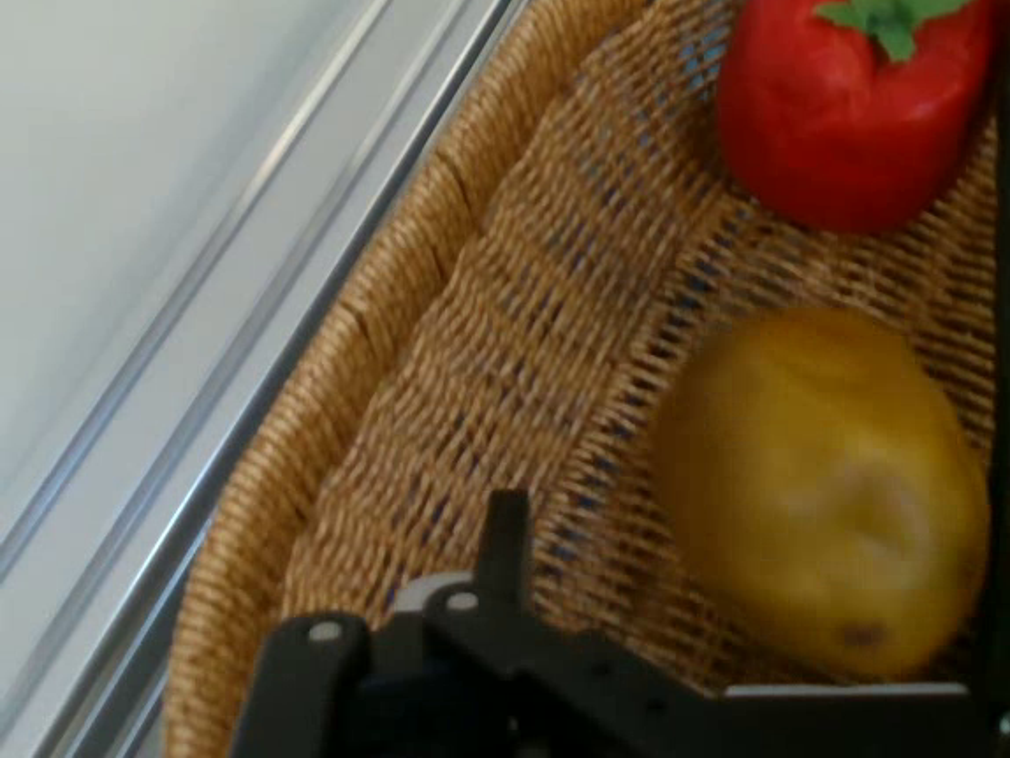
Q1. The yellow potato-like vegetable located at (824, 512) is how far from the red tomato located at (854, 71)? Use centimeters.
A1. 11.3 cm

Q2. In the real world, how wide is the yellow potato-like vegetable located at (824, 512)? Use centimeters.
A2. 8.0 cm

Q3. So how far away from us is the yellow potato-like vegetable located at (824, 512) in this picture? Use centimeters.
A3. 20.7 cm

Q4. What distance is the red tomato located at (854, 71) from the camera at? Use centimeters.
A4. 25.8 cm

